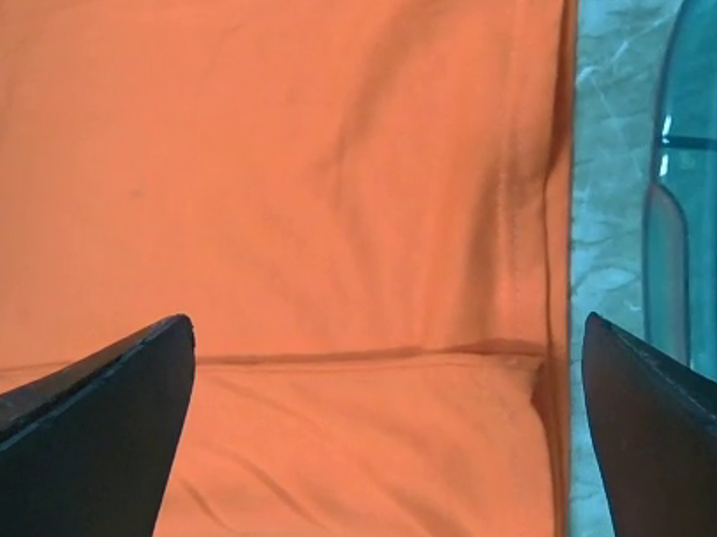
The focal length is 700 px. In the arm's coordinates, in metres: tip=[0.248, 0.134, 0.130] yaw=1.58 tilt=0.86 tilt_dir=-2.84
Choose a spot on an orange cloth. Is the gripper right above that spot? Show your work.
Orange cloth: at (272, 117)
Where the gripper would land: (500, 279)
Error right in the picture ≈ -0.095 m
Error up in the picture ≈ 0.065 m
Picture right, in the arm's axes = (cos(yaw), sin(yaw)) = (cos(1.58), sin(1.58)) = (-0.009, 1.000)
Picture up, in the arm's axes = (-sin(yaw), cos(yaw)) = (-1.000, -0.009)
Move = error right * picture right + error up * picture up = -0.095 * (-0.009, 1.000) + 0.065 * (-1.000, -0.009) = (-0.064, -0.096) m
Target = tip + move = (0.248, 0.134) + (-0.064, -0.096) = (0.184, 0.038) m
Length of the move = sqrt((-0.064)^2 + (-0.096)^2) = 0.115 m
Lined up (within 0.02 m)? 0.115 >= 0.02, so no
